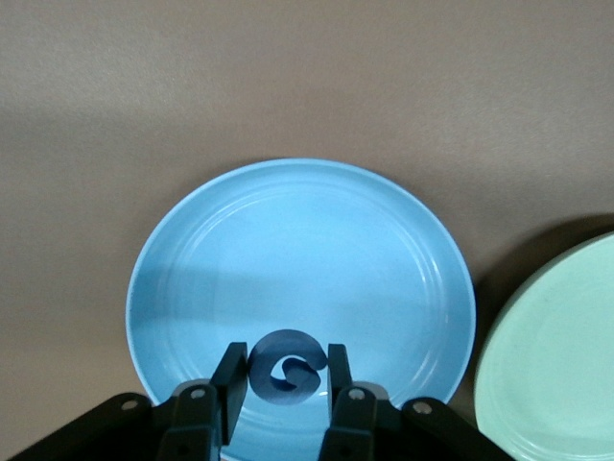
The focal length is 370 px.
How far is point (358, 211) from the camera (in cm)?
19.4
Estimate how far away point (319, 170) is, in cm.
18.2
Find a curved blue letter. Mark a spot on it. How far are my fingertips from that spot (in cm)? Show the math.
Where the fingertips would meet: at (286, 375), depth: about 16.4 cm
Curved blue letter: at (284, 381), depth: about 15.5 cm
Ahead = object depth - fingertip depth = 15.5 - 16.4 = -0.9 cm
Right of the fingertips: about 0.0 cm
Down from the fingertips: about -0.1 cm
Straight-line distance = sqrt(ahead^2 + right^2 + down^2) = sqrt((-0.9)^2 + 0.0^2 + (-0.1)^2) = 0.9 cm
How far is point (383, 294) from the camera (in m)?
0.208
